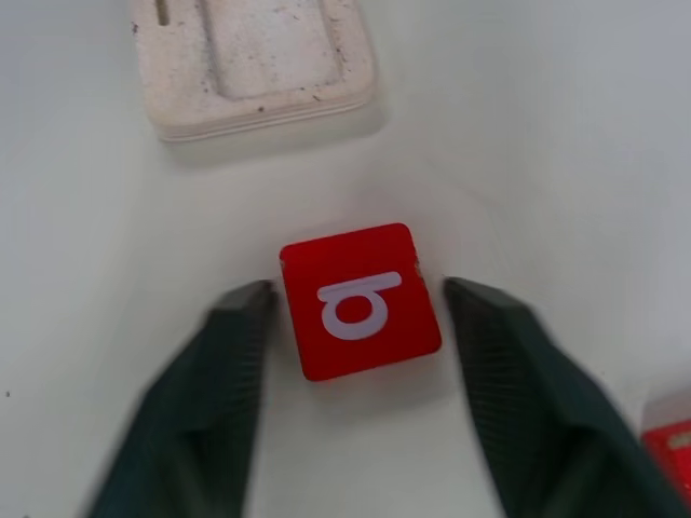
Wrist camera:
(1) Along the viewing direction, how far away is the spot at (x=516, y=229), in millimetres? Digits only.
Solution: 112
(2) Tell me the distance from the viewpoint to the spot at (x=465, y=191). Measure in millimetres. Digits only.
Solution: 113
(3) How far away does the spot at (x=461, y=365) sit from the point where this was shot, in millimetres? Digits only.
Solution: 96
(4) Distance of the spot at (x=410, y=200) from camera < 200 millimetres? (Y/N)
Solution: Y
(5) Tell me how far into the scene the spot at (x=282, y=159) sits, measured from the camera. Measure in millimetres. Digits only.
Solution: 111
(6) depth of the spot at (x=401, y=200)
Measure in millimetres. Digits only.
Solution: 112
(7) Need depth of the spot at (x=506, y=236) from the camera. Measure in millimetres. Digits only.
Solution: 111
